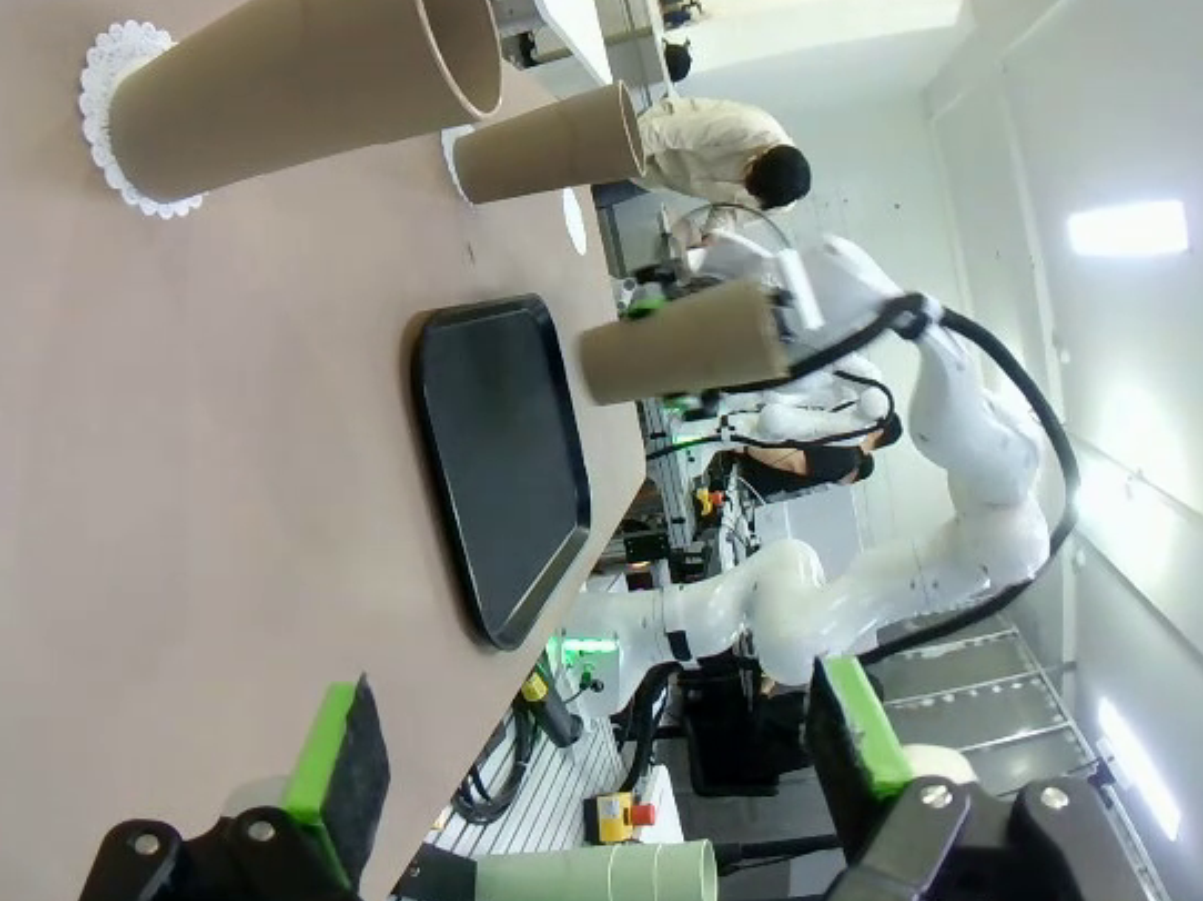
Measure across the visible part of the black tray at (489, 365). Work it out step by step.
Actual span ~ 27.3 cm
Opposite edges: (472, 305), (538, 616)
Span in pixels = sqrt((538 - 472)**2 + (616 - 305)**2) = 318 px
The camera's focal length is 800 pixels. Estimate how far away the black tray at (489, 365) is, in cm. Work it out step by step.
Depth = focal length * actual span / span in pixels = 800 * 27.3 / 318 = 68.7 cm
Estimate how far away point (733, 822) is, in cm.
348.7
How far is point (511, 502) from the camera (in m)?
0.70
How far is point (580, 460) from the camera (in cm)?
91.4
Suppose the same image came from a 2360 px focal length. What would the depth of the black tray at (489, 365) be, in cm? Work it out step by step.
Depth = focal length * actual span / span in pixels = 2360 * 27.3 / 318 = 202.6 cm
